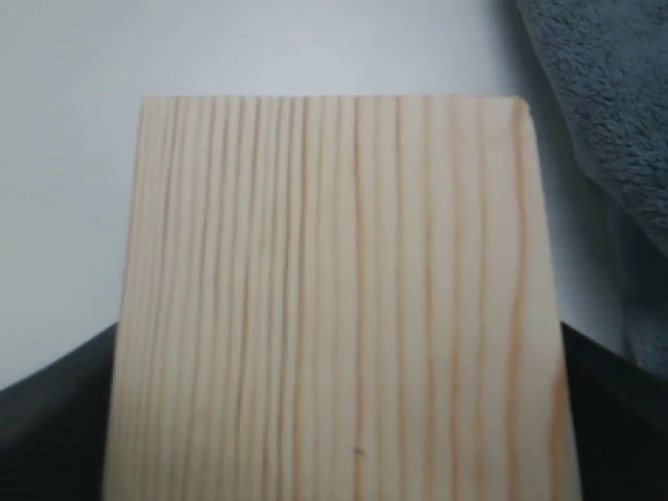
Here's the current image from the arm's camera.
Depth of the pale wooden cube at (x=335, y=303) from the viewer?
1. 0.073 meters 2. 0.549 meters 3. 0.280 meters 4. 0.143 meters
1.
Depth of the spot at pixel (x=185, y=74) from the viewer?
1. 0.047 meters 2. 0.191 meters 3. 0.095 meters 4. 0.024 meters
2.
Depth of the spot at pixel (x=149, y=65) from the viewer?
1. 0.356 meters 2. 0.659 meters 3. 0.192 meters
3.
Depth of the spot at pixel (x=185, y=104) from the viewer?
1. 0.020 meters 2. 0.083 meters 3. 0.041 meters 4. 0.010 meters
2.
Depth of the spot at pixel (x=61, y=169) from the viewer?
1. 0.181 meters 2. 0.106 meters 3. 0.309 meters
1.
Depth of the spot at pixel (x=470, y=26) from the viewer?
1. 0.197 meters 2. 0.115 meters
1.
